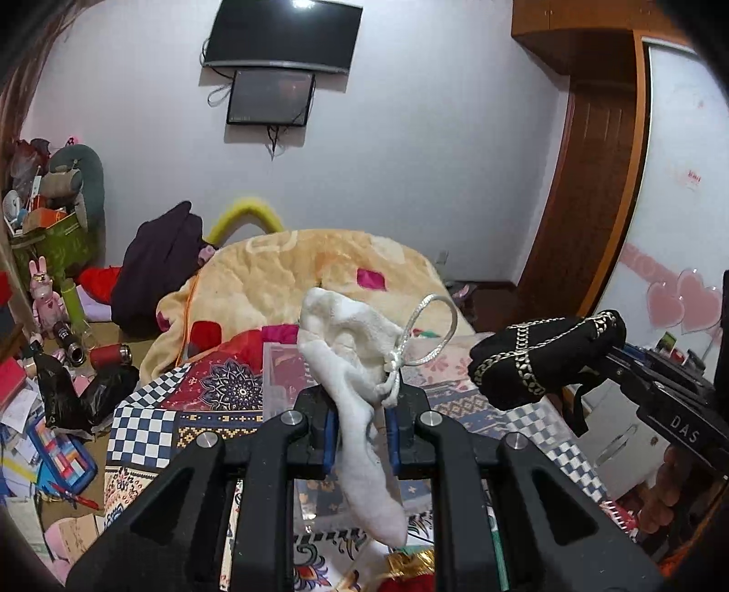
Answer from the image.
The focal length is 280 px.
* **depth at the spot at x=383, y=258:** 822 mm
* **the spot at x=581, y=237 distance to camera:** 1570 mm
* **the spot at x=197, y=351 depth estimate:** 483 mm
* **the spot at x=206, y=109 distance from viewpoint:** 997 mm
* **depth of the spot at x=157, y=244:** 628 mm
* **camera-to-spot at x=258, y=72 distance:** 932 mm
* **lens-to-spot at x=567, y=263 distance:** 1705 mm
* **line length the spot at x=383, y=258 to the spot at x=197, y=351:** 562 mm
